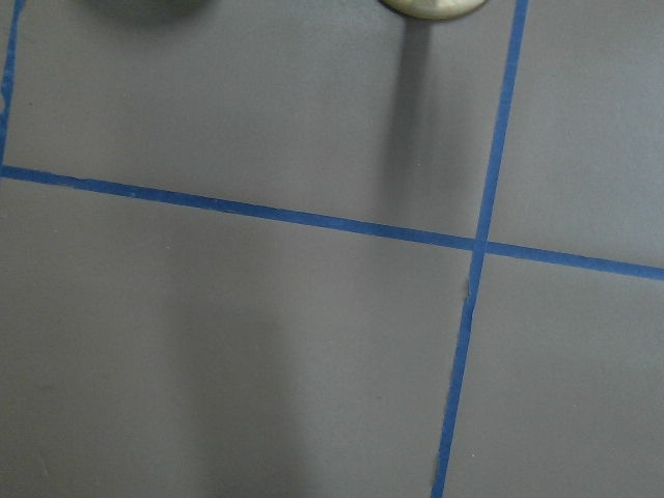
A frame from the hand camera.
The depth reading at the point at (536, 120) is 0.395 metres.
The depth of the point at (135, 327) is 0.393 metres.
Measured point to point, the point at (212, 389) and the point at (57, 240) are 0.175 metres apart.
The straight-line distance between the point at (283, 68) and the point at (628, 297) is 0.344 metres.
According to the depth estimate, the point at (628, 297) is 0.403 metres from the camera.
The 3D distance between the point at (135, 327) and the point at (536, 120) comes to 0.371 metres.
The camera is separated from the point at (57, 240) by 0.389 metres.
